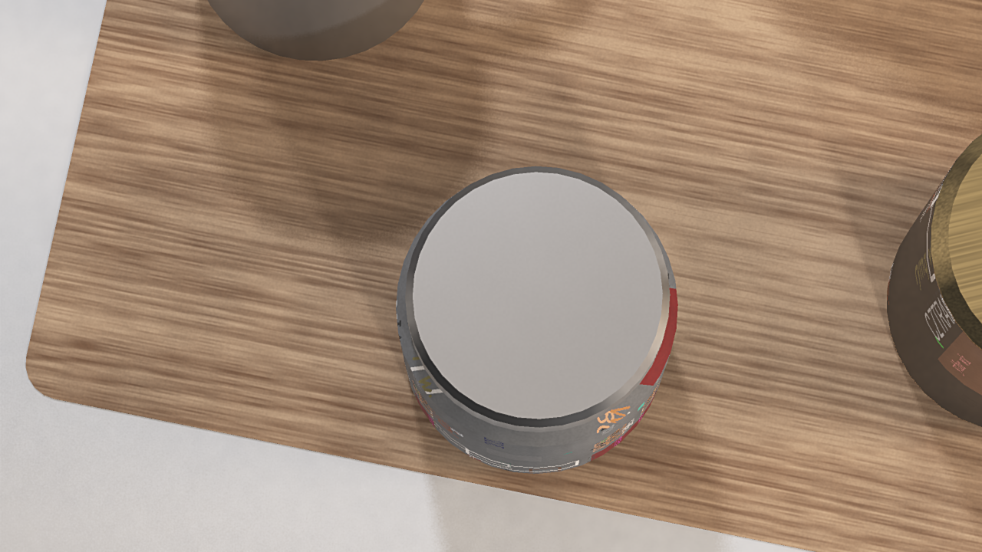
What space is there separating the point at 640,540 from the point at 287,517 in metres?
0.101

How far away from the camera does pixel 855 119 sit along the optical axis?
3.219ft

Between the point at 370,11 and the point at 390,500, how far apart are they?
0.457 ft

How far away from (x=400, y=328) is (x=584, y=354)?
5.3cm

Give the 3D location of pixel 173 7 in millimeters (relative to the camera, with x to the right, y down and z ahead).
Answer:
(-93, -79, 988)

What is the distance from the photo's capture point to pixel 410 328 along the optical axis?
878 mm

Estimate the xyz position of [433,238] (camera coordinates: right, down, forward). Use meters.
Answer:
(-0.015, -0.010, 0.880)

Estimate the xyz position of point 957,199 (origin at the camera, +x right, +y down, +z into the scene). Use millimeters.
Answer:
(120, -20, 865)

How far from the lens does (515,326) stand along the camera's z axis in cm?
87.7

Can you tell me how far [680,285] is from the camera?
97.4cm

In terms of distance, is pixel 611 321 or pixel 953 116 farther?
pixel 953 116

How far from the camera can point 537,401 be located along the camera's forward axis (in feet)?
2.865

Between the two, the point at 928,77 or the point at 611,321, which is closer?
the point at 611,321

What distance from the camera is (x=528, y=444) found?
891mm

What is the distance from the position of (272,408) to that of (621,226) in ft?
0.459

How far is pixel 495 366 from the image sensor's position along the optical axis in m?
0.875

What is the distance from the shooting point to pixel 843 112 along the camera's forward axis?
3.221 ft

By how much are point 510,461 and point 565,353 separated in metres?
0.068

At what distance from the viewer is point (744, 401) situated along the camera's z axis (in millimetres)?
968

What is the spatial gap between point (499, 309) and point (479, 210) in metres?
0.027
